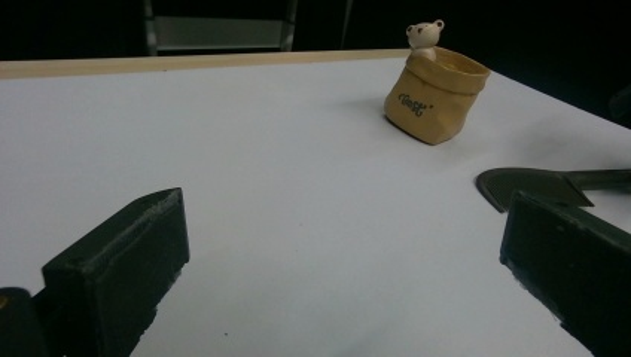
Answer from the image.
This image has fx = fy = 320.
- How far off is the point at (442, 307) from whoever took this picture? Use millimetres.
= 184
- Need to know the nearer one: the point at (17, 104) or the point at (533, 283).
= point at (533, 283)
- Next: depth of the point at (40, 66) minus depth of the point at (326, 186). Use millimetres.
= 74
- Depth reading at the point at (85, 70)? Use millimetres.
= 324
